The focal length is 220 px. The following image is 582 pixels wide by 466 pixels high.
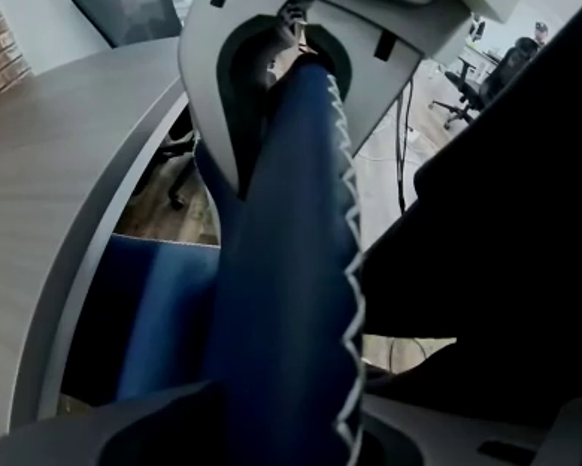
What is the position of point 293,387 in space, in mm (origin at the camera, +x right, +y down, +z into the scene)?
(2, 51, 64)

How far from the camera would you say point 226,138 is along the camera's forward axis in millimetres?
104

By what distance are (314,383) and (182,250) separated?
448 millimetres

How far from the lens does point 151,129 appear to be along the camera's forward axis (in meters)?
0.195

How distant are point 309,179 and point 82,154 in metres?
0.192

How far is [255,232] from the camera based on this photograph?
0.091 metres

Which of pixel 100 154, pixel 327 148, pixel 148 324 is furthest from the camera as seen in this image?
pixel 148 324

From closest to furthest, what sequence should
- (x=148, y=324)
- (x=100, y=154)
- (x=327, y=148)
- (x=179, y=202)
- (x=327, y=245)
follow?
(x=327, y=245), (x=327, y=148), (x=100, y=154), (x=148, y=324), (x=179, y=202)

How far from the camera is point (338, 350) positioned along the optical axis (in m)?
0.065

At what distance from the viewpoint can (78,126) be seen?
0.166 metres

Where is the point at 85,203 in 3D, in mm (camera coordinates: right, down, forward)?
(-138, -26, 118)

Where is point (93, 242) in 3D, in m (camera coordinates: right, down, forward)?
(-0.153, 0.002, 0.137)

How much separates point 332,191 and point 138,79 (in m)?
0.306

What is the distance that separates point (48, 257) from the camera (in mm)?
91

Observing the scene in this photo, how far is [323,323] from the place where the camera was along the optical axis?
0.229 feet

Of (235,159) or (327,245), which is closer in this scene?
(327,245)

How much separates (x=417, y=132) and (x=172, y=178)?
183.8cm

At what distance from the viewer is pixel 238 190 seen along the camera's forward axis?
4.81 inches

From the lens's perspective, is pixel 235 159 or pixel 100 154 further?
pixel 100 154

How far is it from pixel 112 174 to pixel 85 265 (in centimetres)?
7.6

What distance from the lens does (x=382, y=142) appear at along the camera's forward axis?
1588mm

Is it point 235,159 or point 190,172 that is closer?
point 235,159

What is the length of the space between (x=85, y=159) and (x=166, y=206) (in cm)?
96.7
